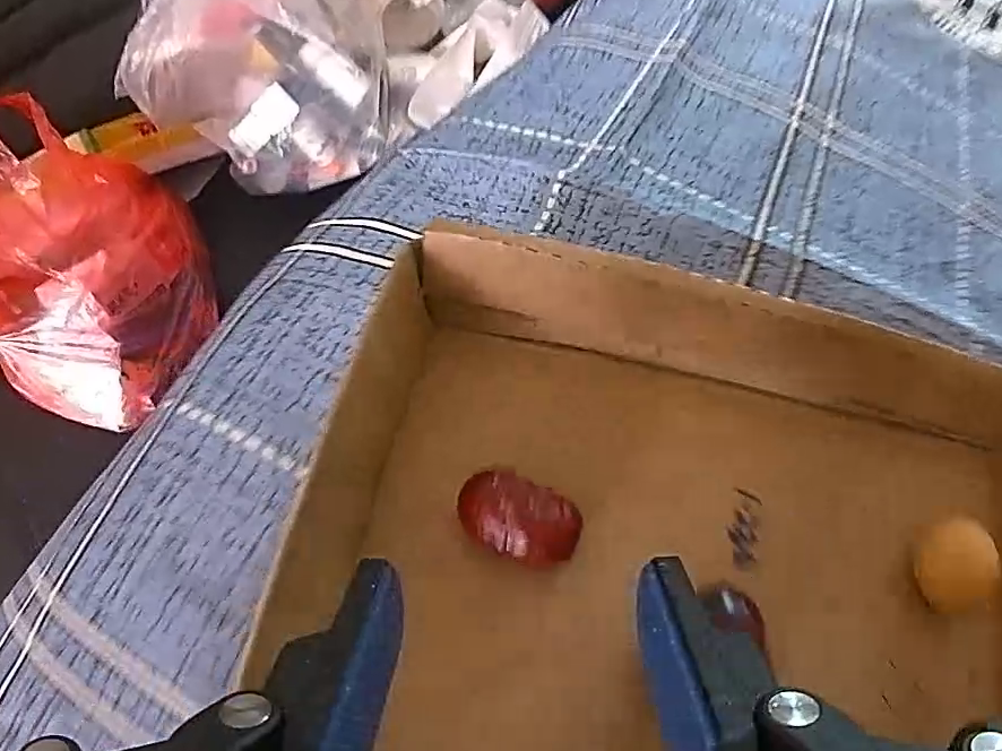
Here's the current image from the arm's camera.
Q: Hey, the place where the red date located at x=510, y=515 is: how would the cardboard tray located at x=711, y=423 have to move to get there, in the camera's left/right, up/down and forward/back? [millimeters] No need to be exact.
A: left: 56 millimeters, down: 20 millimeters and back: 29 millimeters
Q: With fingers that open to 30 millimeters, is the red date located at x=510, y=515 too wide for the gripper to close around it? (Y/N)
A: N
